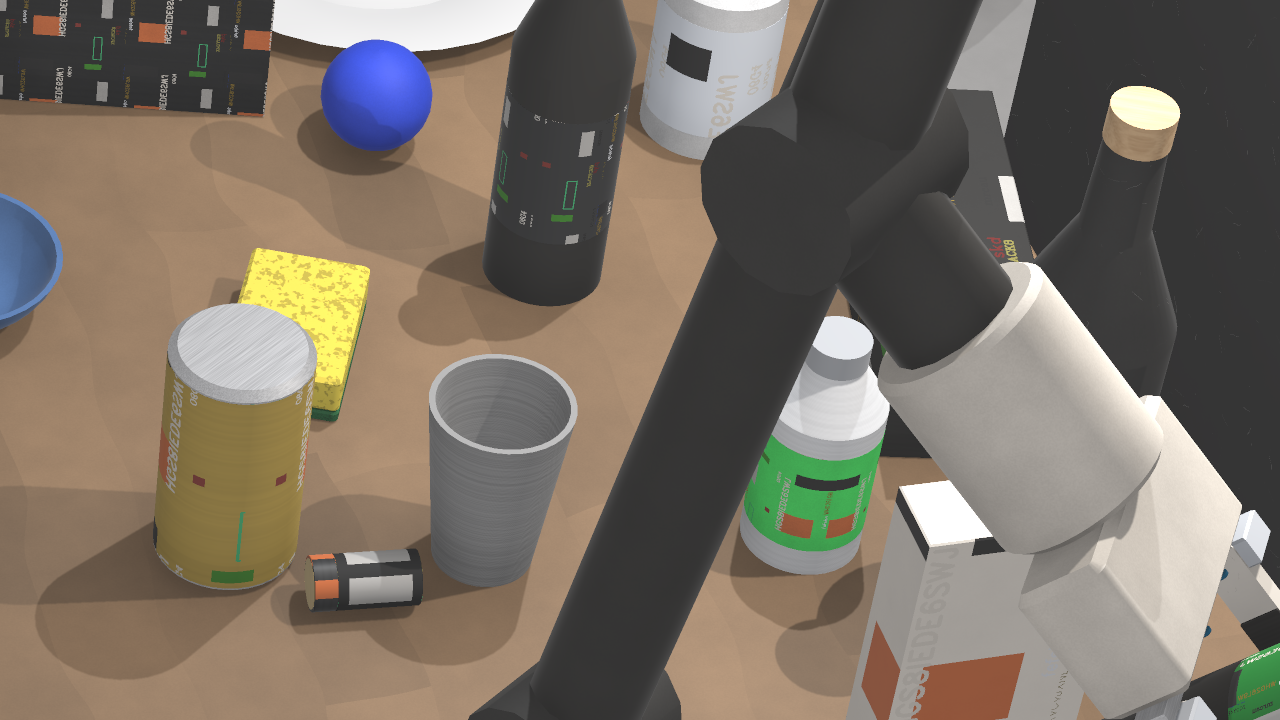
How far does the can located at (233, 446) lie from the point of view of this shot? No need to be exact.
6 feet
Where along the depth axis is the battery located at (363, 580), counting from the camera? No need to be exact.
7 feet
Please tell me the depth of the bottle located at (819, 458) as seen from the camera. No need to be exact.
7 feet
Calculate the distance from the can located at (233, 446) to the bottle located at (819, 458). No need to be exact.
1 foot
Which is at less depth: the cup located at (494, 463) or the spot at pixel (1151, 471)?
The spot at pixel (1151, 471)
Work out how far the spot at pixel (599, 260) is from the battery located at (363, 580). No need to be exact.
1 foot
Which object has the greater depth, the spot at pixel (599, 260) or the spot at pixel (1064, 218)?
The spot at pixel (1064, 218)
